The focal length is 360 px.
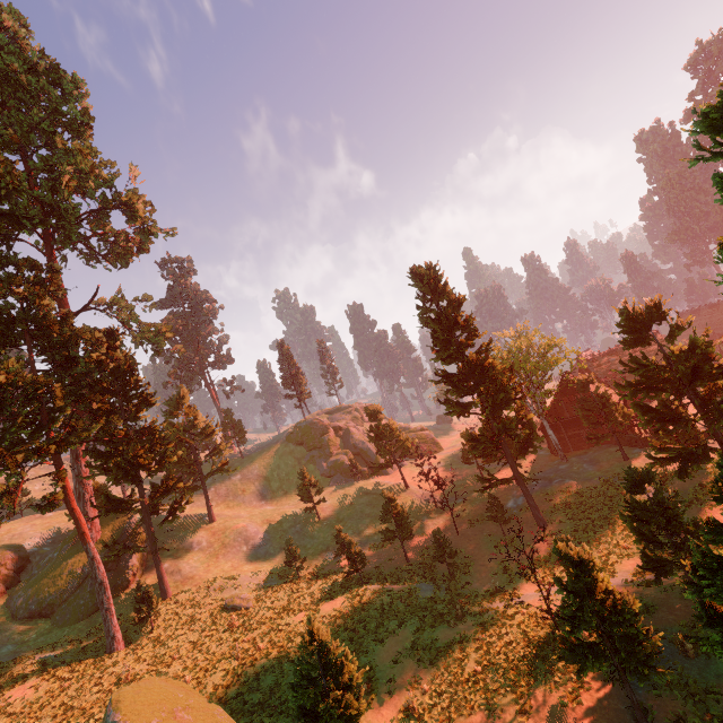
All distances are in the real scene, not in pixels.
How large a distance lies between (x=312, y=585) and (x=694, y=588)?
26.9 m

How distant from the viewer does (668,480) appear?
90.6 feet

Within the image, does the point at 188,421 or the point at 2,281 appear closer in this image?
the point at 2,281

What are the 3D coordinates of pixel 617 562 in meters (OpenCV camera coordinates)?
(16.14, 12.65, 22.80)

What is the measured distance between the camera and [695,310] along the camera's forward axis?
227 ft

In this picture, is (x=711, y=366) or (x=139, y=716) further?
(x=711, y=366)

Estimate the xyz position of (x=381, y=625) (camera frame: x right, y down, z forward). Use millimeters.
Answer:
(1213, 16179, 22172)

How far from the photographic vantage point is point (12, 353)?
261ft

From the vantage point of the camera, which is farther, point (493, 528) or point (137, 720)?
point (493, 528)

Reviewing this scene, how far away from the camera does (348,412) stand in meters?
71.2

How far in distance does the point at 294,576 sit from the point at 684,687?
28.0 m

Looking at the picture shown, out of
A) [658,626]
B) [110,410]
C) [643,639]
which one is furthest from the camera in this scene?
[110,410]

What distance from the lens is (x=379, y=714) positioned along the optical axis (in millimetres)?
16469

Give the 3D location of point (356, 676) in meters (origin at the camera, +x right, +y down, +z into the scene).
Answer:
(-0.19, 11.93, 13.71)

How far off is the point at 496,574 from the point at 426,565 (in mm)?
6004

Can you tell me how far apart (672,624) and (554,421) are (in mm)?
28700

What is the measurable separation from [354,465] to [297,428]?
39.2 ft

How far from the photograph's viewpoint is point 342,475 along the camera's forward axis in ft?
176

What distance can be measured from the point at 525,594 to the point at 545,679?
8.07 metres

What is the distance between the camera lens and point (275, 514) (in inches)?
1719

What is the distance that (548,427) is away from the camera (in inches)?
1563

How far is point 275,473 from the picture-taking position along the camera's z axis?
54.2 m

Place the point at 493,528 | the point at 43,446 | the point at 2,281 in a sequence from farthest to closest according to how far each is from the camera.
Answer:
the point at 493,528, the point at 2,281, the point at 43,446
